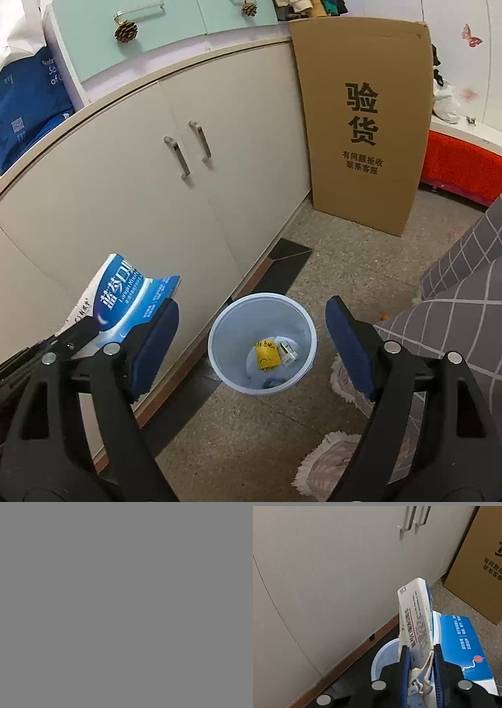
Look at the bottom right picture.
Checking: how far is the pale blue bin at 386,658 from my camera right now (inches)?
~23 in

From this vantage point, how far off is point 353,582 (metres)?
~0.44 m

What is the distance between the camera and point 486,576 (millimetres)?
~818 mm

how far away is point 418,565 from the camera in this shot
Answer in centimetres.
~66 cm

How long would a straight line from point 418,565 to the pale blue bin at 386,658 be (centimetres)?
~36 cm

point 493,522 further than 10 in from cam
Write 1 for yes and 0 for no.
1

